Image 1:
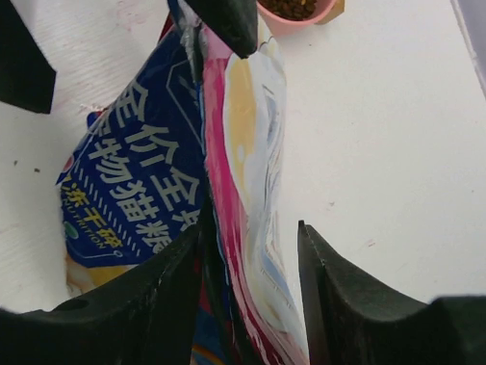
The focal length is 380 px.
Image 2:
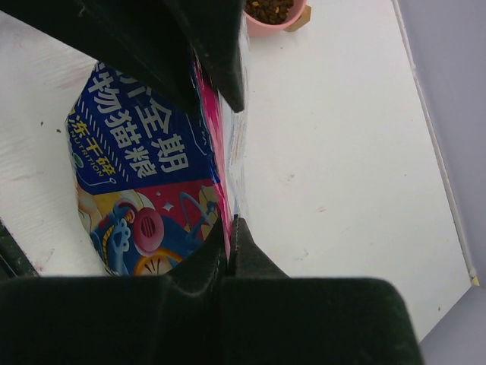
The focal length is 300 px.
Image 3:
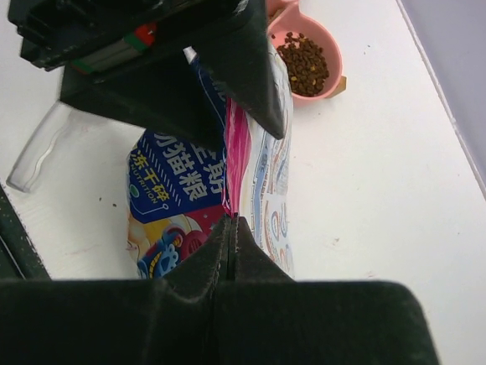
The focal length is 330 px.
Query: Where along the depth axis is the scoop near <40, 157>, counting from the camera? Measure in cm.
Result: 36.4 centimetres
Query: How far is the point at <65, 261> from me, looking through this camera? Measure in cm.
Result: 37.7 centimetres
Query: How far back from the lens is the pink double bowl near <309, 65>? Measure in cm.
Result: 47.8 centimetres
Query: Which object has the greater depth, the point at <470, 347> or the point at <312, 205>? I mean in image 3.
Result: The point at <470, 347>
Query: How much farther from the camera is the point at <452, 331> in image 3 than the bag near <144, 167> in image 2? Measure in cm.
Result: 38.9 centimetres
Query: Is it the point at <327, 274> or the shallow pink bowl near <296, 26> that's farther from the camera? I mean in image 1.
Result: The shallow pink bowl near <296, 26>
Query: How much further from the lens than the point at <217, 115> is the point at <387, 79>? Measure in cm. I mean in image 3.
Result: 41.4 centimetres
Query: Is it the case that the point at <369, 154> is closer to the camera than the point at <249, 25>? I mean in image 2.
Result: No
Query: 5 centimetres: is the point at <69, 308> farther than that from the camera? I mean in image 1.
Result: Yes
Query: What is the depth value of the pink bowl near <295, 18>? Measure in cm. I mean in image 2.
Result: 40.8 centimetres
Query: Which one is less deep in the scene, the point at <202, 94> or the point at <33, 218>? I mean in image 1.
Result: The point at <202, 94>
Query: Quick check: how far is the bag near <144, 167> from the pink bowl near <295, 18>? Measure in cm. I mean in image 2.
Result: 34.1 centimetres
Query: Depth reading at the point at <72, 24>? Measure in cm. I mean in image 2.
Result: 7.2 centimetres
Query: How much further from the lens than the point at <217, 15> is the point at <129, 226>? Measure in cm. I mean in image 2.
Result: 14.1 centimetres
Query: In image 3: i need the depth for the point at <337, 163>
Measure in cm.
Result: 52.5 centimetres
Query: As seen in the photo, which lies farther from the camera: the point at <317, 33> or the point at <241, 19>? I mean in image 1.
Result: The point at <317, 33>
